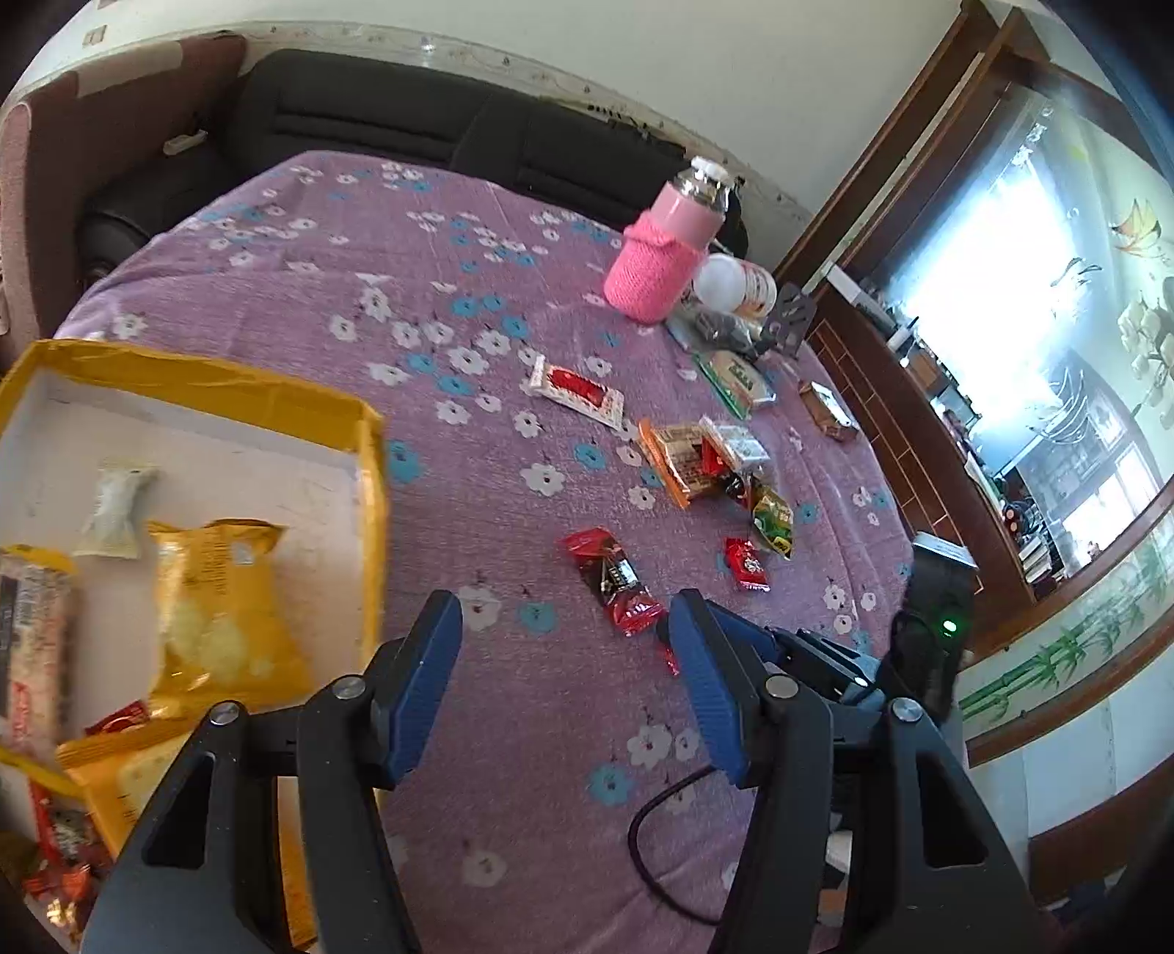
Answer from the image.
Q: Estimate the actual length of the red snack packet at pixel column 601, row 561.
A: 2.5 inches
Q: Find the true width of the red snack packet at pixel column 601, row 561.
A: 0.9 inches
